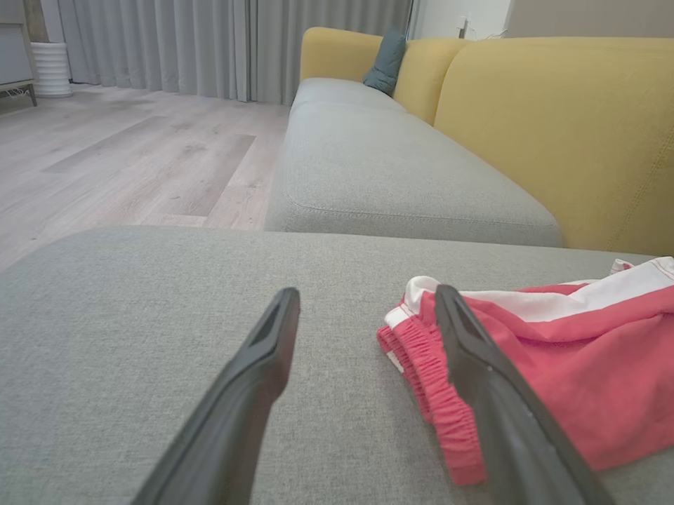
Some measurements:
Query: Depth of the spot at x=293, y=407 from the viewer (cm)?
Result: The depth is 20.0 cm.
Query: The spot at x=64, y=76 — depth (cm)?
Result: It's roughly 266.6 cm from the lens.
Query: Taking 10 cm as the threshold, is the spot at x=661, y=320 beyond it from the camera? Reply YES or NO.
Result: YES
